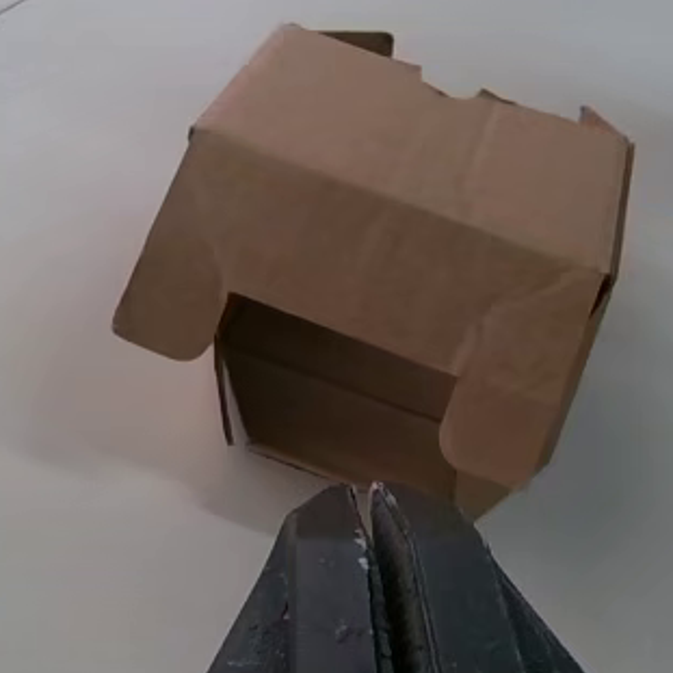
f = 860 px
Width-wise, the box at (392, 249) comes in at 9.7 cm.
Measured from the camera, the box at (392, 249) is 18.1 cm away.
